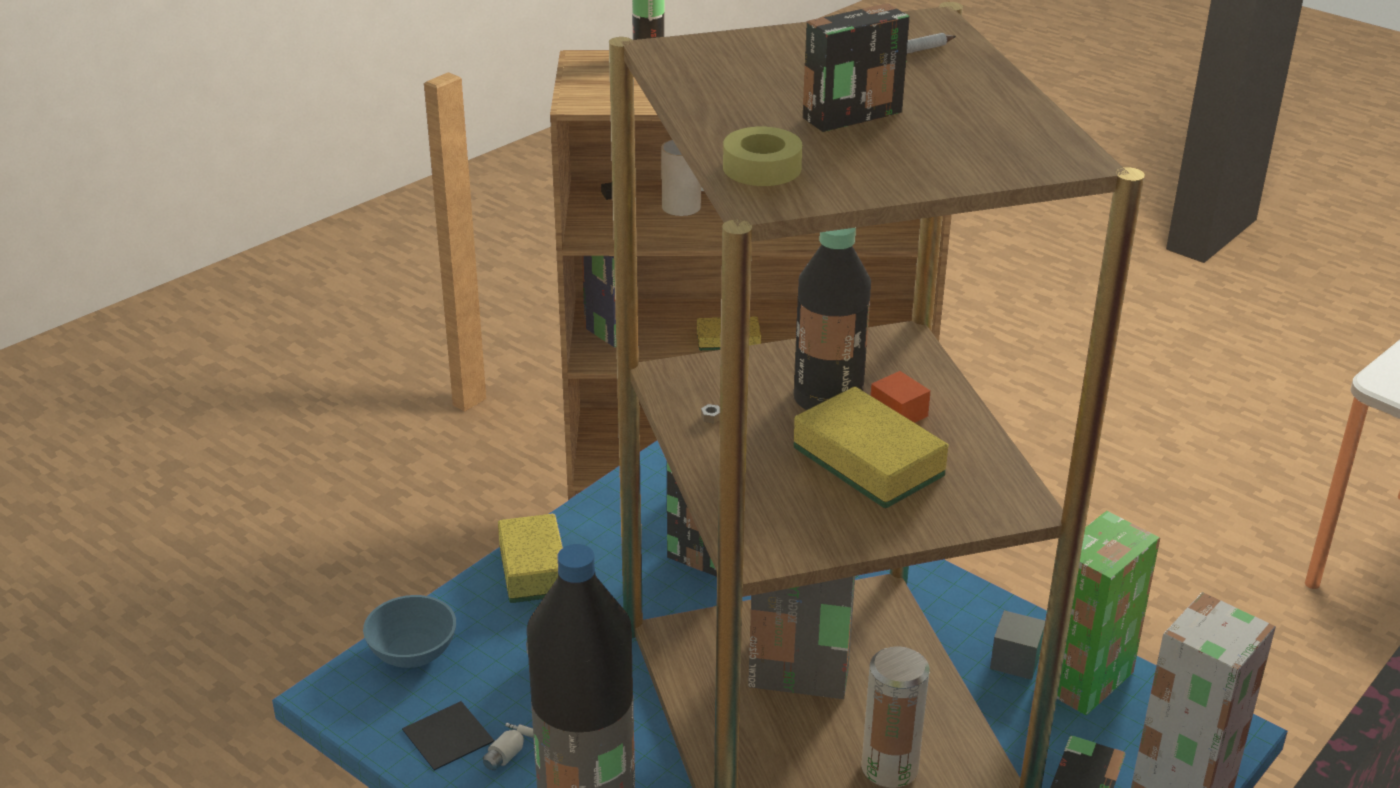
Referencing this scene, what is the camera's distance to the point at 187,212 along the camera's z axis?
13.686 feet

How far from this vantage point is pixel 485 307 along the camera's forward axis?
4.122m

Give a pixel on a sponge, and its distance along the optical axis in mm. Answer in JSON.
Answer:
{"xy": [529, 555], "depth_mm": 1831}

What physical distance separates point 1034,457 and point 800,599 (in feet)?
6.888

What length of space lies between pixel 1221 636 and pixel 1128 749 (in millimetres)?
236

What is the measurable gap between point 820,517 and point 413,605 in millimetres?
549

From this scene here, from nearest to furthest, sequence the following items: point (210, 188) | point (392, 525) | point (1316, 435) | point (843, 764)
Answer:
1. point (843, 764)
2. point (392, 525)
3. point (1316, 435)
4. point (210, 188)

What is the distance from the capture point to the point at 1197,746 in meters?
1.499

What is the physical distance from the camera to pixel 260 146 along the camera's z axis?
4246 millimetres

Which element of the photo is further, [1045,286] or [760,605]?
[1045,286]

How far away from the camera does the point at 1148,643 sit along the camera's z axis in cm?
316.7

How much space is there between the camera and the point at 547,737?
1476 millimetres

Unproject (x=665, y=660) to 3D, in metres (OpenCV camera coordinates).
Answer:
(-0.035, 0.267, 1.736)

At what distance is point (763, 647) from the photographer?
1.672m

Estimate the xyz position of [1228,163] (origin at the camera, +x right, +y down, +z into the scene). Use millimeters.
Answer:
(1274, -556, 4178)

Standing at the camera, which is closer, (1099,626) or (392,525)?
(1099,626)

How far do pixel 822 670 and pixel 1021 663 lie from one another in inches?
8.24

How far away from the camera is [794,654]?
5.479 feet
